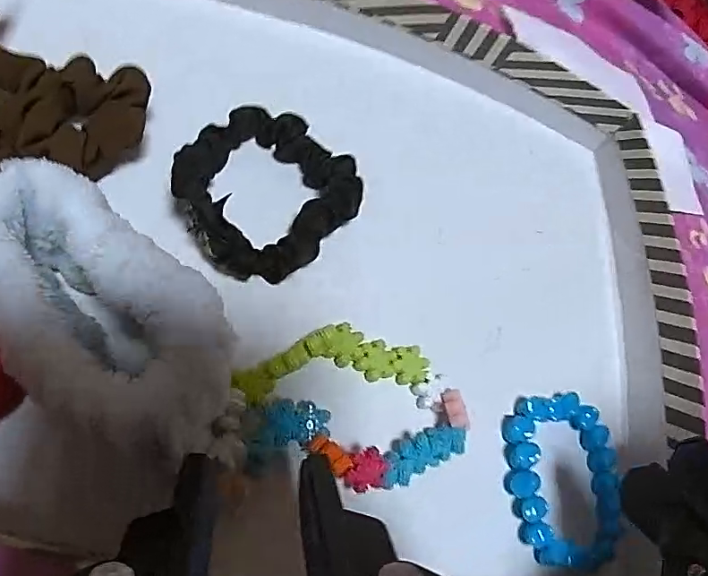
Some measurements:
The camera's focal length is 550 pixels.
Q: camera to point column 351, row 125 distance pls
(in centimetres) Return JSON.
A: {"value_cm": 21.5}
Q: camera to point column 351, row 539 distance pls
(in centimetres) Return JSON.
A: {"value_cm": 9.0}
Q: camera to point column 633, row 355 distance pls
(in centimetres) Return JSON.
A: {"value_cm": 21.8}
Q: camera to point column 346, row 199 distance pls
(in centimetres) Return JSON.
A: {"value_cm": 18.5}
